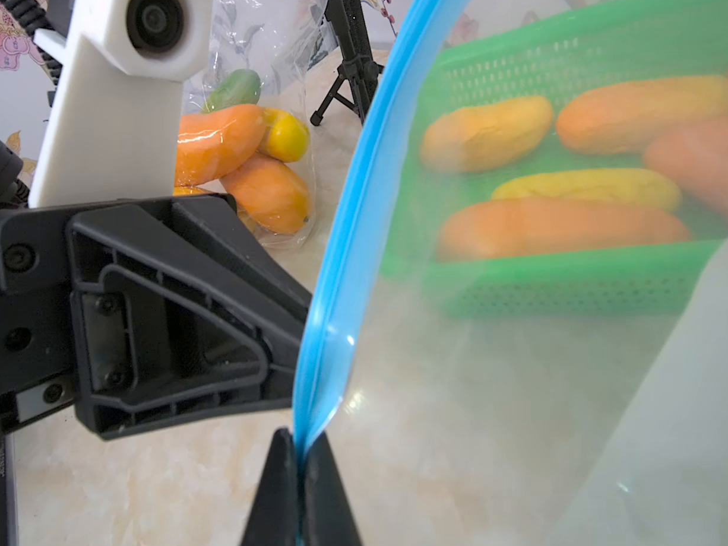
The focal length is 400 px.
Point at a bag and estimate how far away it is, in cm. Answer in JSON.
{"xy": [244, 132], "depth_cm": 38.7}
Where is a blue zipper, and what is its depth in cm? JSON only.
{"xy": [438, 10], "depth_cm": 7.2}
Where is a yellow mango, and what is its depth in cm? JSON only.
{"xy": [482, 136], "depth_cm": 36.3}
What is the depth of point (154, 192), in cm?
14.3
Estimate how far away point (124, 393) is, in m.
0.12
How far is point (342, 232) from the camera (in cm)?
8.0
